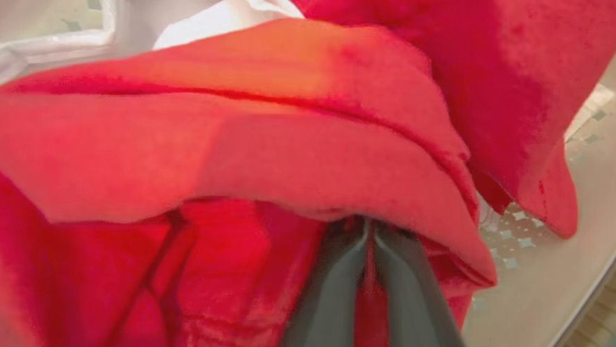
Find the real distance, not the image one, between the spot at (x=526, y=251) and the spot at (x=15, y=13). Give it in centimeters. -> around 23.6 cm
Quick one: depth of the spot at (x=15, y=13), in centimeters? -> around 15.6 cm
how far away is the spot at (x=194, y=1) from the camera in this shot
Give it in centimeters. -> around 19.2 cm
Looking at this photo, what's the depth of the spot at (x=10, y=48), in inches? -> around 6.3 in
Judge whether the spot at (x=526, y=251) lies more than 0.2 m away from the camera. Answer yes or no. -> no
